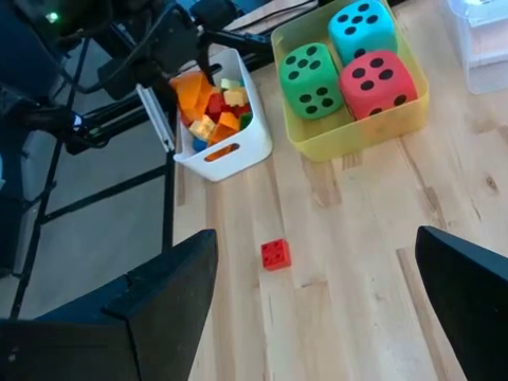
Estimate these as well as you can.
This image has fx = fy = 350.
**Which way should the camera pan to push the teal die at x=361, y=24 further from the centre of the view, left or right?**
left

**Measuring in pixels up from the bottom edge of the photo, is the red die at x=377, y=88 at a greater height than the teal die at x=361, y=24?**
no

